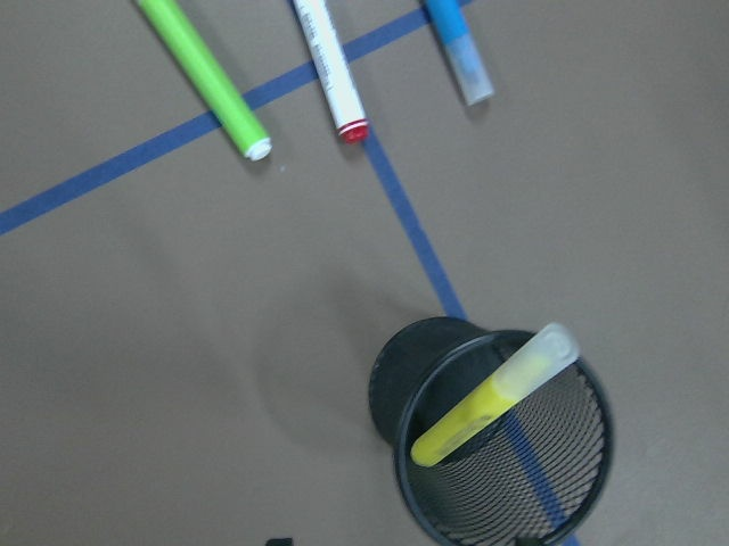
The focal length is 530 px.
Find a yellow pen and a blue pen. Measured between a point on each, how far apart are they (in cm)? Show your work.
Yellow pen: at (550, 352), depth: about 19.9 cm
Blue pen: at (451, 27), depth: about 28.8 cm
Gap in the image plane: about 16.6 cm
Depth gap = 28.8 - 19.9 = 8.9 cm
Total distance = sqrt(gap in the image plane^2 + depth gap^2) = sqrt(16.6^2 + 8.9^2) = 18.8 cm
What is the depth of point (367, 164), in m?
0.294
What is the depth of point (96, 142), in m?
0.274
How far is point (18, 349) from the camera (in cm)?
27.1
